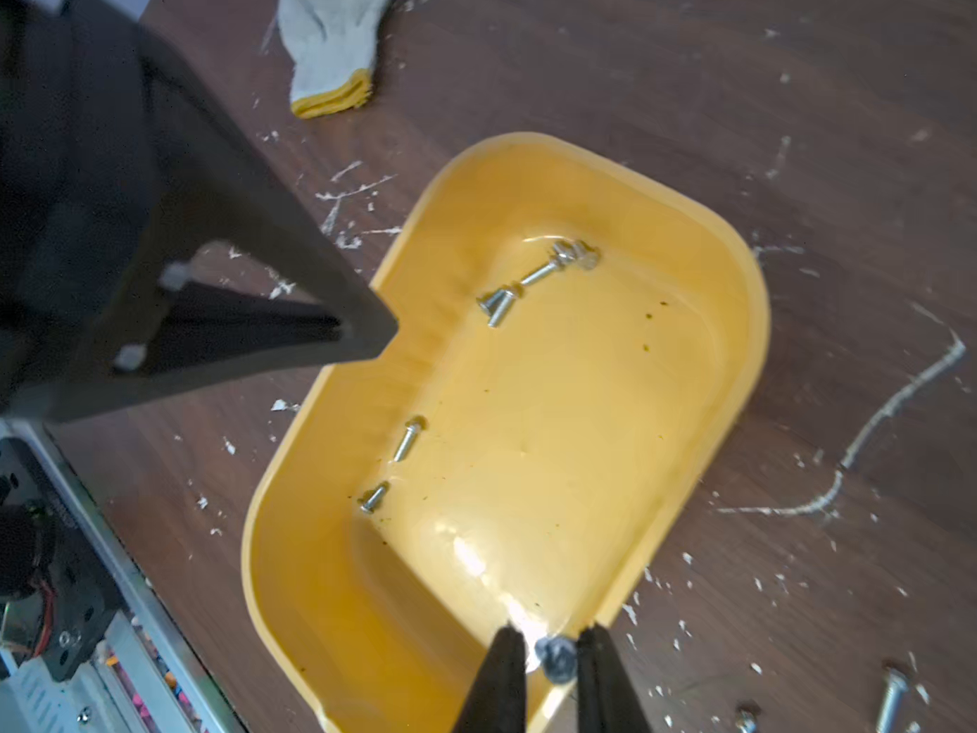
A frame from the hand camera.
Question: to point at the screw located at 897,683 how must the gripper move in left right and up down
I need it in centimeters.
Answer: Needs 14.0 cm right and 9.3 cm down to point at the screw located at 897,683.

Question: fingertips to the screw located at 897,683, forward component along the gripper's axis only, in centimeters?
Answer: Something like 5.9 cm.

